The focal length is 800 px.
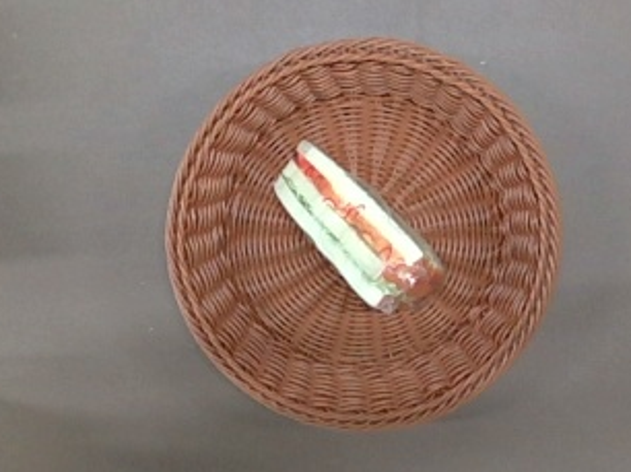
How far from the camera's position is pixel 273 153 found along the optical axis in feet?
1.96

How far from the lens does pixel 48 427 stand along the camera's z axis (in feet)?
2.13

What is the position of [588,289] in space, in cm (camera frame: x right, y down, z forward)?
(21.7, 4.3, 62.3)

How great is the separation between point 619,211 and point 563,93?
0.10 metres

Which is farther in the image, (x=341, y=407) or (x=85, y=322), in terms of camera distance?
(x=85, y=322)

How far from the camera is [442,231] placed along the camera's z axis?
605 mm

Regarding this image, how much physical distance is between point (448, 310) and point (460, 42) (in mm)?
203

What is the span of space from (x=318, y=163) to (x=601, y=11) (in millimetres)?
245

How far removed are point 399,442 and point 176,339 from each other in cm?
19.7

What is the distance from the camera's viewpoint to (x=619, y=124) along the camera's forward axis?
23.93 inches

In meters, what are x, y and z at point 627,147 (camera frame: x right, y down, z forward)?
(0.242, -0.068, 0.610)

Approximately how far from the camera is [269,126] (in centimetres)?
58.9

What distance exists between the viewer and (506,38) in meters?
0.60

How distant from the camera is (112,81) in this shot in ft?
2.02

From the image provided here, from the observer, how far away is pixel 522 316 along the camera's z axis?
0.57 meters

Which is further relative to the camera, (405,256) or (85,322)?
(85,322)

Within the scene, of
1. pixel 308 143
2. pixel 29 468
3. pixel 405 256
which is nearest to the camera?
pixel 405 256

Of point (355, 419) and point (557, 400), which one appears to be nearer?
point (355, 419)

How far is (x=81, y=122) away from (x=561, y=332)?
40.8cm

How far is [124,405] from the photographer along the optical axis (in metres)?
0.64

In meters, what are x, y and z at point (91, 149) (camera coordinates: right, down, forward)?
(-0.170, -0.066, 0.622)

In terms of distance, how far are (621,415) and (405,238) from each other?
253 millimetres

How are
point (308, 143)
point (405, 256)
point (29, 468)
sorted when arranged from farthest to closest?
point (29, 468) → point (308, 143) → point (405, 256)
